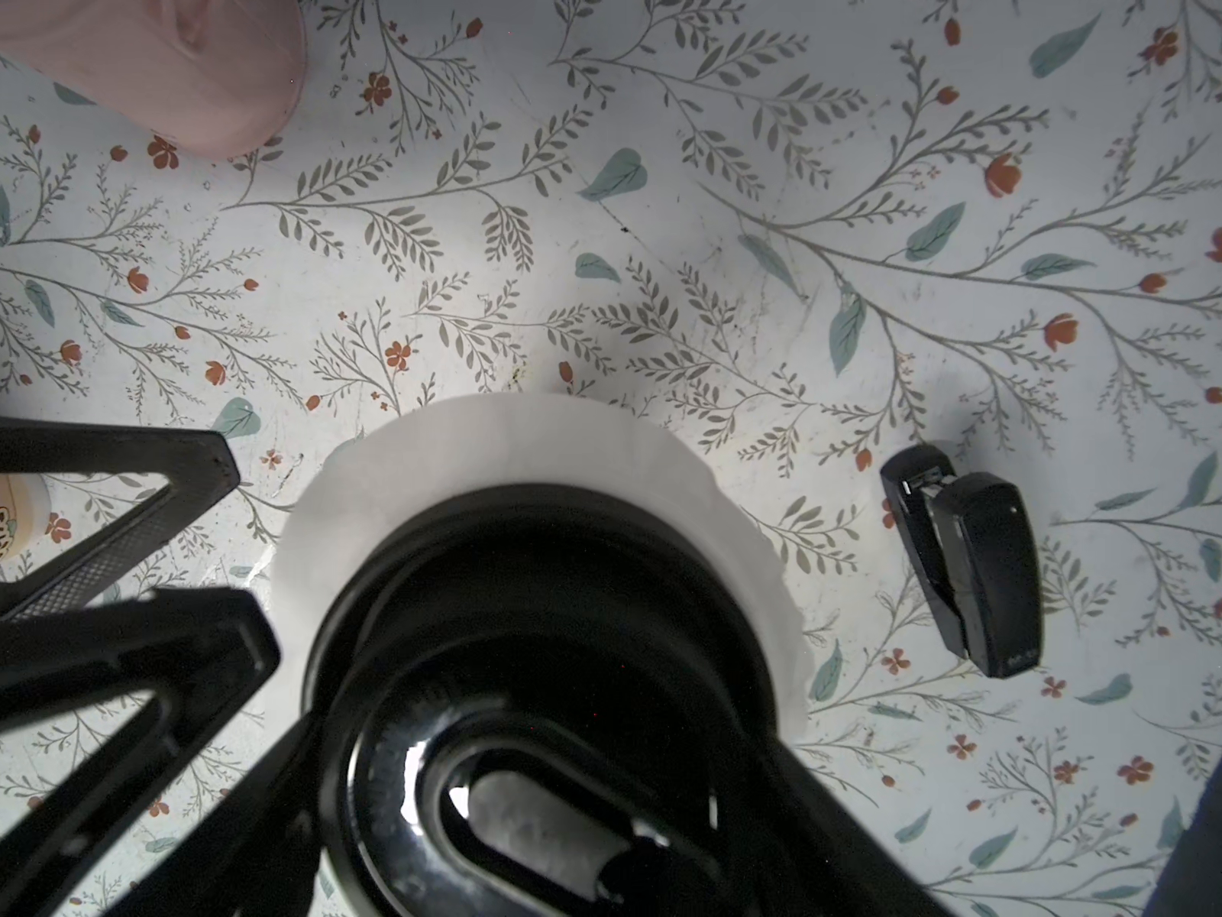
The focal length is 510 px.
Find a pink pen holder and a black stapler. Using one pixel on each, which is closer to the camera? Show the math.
Pink pen holder: pixel (204, 70), depth ≈ 19.0 cm
Black stapler: pixel (968, 555), depth ≈ 22.3 cm
Depths: 19.0 < 22.3
Closer to the camera: pink pen holder
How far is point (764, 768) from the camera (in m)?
0.075
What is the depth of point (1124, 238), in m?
0.242
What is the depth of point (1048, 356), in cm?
25.2
